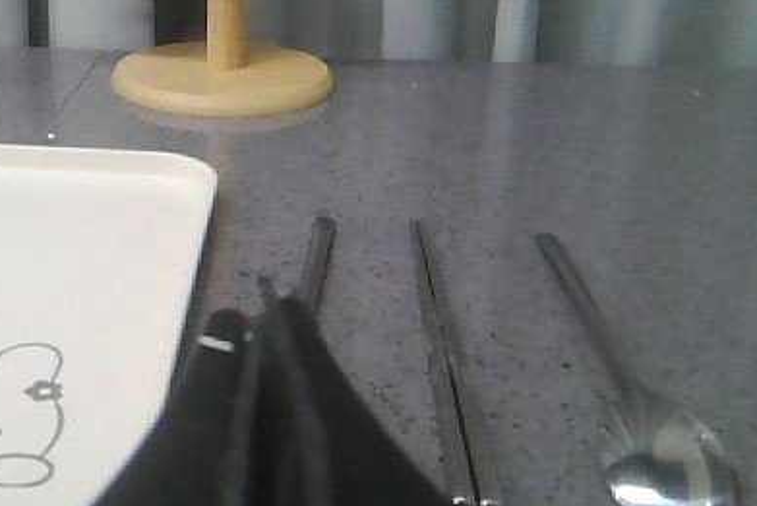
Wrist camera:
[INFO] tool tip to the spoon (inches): 8.1
